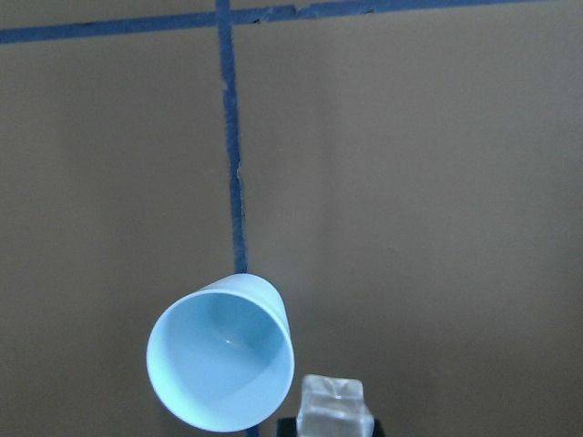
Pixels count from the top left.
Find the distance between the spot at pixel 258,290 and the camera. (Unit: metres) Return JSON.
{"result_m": 0.247}
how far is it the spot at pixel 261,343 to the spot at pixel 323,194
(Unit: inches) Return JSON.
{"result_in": 4.4}
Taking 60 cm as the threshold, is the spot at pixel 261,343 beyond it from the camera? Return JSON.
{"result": false}
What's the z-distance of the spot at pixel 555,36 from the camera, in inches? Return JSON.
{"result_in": 10.7}
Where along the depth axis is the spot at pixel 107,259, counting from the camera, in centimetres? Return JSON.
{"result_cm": 30.2}
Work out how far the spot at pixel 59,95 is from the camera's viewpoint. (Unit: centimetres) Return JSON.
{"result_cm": 29.2}
